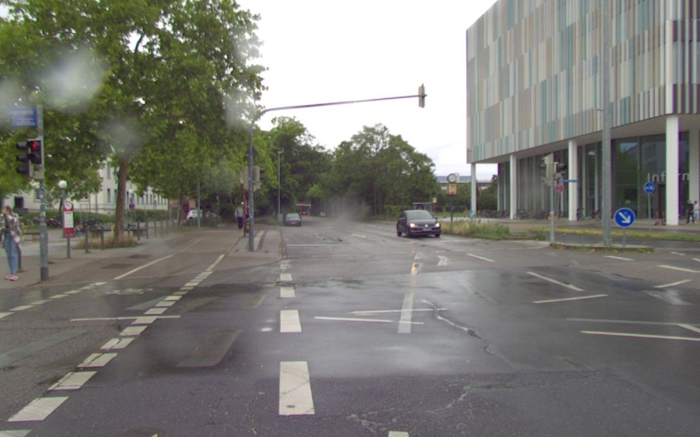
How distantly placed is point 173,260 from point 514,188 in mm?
62296

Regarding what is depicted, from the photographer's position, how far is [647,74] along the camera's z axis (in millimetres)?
46802

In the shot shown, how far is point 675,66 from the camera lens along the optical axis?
44.2m

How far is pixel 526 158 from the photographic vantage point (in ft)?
258

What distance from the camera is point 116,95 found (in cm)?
1761

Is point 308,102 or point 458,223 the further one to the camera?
point 458,223

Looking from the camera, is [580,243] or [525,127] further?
[525,127]

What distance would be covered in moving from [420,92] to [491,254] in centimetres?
821

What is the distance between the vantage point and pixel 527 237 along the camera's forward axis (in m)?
25.8

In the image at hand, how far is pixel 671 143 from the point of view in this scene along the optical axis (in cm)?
4473

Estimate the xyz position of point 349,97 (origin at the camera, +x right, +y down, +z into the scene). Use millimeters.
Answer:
(-50, -4596, 22325)

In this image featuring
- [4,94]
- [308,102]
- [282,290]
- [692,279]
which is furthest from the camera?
[308,102]

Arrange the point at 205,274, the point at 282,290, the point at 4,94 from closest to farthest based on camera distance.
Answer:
1. the point at 282,290
2. the point at 205,274
3. the point at 4,94

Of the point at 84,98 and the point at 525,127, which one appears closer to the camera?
the point at 84,98

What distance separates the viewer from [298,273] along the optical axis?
1294 cm

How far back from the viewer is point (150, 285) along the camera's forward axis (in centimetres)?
1122

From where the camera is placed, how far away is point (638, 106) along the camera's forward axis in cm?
4777

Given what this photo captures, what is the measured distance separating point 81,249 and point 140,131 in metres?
5.22

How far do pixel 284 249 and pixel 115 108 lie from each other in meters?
8.28

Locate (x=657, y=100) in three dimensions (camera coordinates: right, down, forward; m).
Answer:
(23.22, -8.76, 45.38)

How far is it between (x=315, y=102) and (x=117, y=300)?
429 inches

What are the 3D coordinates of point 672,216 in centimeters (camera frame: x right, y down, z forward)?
(2392, -18, 4478)

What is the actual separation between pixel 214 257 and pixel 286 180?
5338cm
